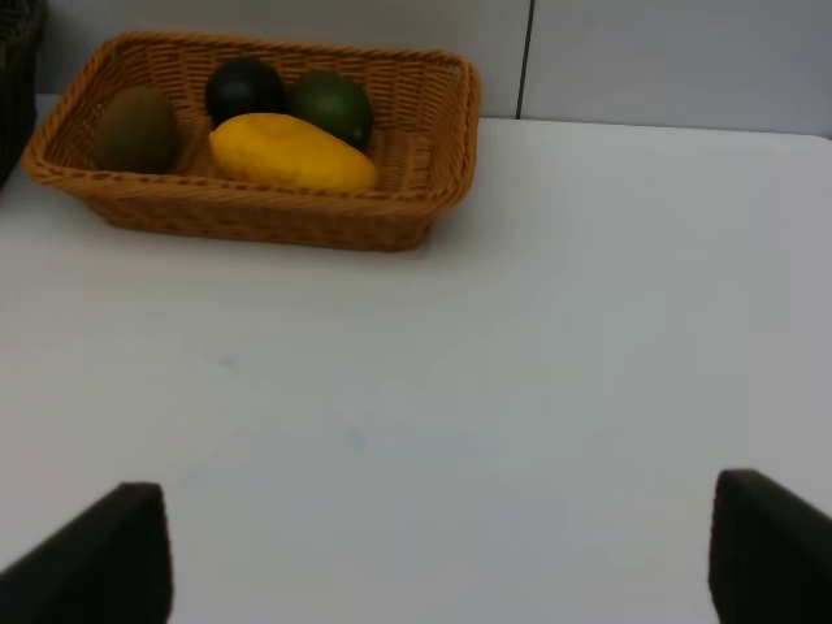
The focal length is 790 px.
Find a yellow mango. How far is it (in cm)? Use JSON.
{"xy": [264, 148], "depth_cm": 54.0}
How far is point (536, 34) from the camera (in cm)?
64.1
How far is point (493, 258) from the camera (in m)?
0.56
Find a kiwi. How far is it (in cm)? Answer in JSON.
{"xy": [137, 137], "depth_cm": 55.5}
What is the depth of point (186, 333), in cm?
50.5
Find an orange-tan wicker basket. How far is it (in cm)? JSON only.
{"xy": [423, 94], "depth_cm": 64.7}
